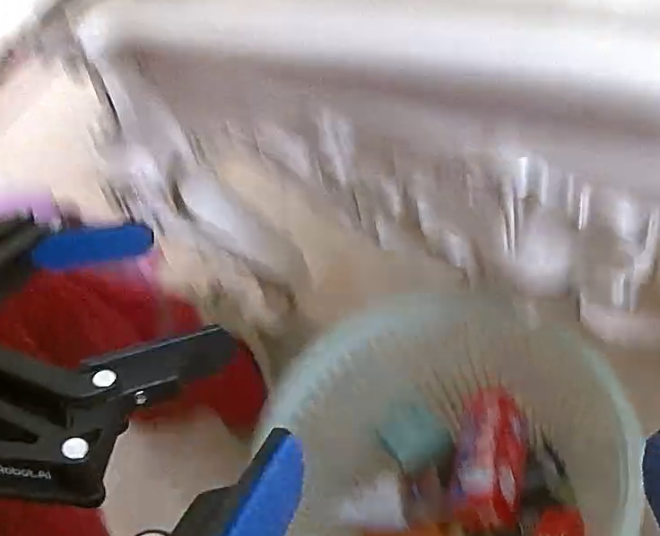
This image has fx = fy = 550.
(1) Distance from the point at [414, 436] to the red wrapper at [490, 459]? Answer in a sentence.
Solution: The red wrapper at [490, 459] and the point at [414, 436] sit about 6.8 centimeters from each other.
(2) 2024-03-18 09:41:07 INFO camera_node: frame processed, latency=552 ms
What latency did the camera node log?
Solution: The camera node logged a latency of 552 ms.
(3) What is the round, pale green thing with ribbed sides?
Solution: A basket or bin
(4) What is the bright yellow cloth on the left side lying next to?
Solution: The cloth there is red, not yellow; it's by the black gripper parts.
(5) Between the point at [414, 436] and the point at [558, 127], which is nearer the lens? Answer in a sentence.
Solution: Of the point at [558, 127] and the point at [414, 436], nearest the camera position is the point at [558, 127].
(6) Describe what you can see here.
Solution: A black gripper with blue tips reaches in over a pale, round, ribbed container holding red, teal and other coloured items. Red fabric lies on the left, and a blurry whitish piece of furniture or fabric stretches across the top. The whole picture is smeared by motion.
